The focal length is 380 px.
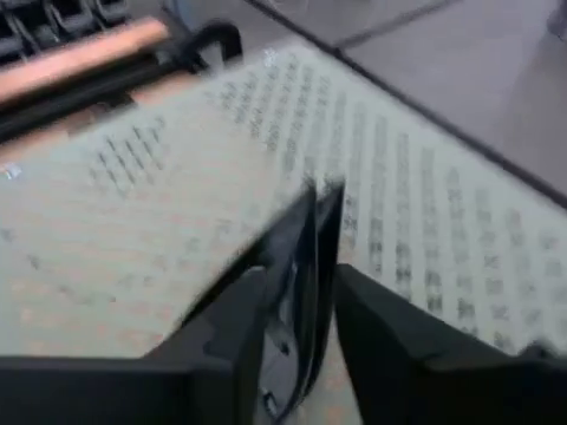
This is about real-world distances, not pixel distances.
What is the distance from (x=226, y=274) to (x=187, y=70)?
0.450 metres

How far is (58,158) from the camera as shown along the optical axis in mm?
204

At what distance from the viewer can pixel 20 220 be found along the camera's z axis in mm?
178

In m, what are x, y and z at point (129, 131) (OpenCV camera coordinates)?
(-0.089, -0.047, 0.215)

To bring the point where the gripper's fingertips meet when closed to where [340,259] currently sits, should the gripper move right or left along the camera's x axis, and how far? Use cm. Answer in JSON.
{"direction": "right", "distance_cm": 2.0}

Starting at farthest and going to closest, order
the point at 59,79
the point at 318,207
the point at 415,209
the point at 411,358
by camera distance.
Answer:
the point at 59,79, the point at 415,209, the point at 318,207, the point at 411,358

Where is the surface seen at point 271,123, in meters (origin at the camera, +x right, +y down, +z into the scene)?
(-0.007, -0.050, 0.215)

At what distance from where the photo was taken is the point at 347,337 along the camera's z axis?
92 mm

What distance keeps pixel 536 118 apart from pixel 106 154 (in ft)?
6.420

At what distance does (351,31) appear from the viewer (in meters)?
2.240

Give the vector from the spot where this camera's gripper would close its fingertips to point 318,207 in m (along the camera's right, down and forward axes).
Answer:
(0.009, -0.021, 0.036)

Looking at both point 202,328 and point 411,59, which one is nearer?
point 202,328

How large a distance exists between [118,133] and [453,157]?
18.0 cm

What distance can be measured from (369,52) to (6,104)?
195.9cm

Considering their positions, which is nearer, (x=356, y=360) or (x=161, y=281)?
(x=356, y=360)

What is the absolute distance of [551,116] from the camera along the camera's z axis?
1722mm

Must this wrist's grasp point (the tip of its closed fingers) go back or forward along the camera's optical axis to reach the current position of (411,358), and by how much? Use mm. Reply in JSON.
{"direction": "back", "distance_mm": 47}

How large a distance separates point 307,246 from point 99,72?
0.496 metres

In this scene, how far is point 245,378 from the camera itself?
0.064m

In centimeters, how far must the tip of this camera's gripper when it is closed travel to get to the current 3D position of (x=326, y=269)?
2.9

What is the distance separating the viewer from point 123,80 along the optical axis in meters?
0.490

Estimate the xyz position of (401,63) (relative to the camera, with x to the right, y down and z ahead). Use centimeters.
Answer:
(60.3, -77.1, 201.7)

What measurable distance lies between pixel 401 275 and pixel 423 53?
2.203 metres

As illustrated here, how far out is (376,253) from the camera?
0.533 feet

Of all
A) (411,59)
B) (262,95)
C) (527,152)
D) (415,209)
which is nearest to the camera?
(415,209)

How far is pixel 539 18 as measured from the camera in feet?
7.358
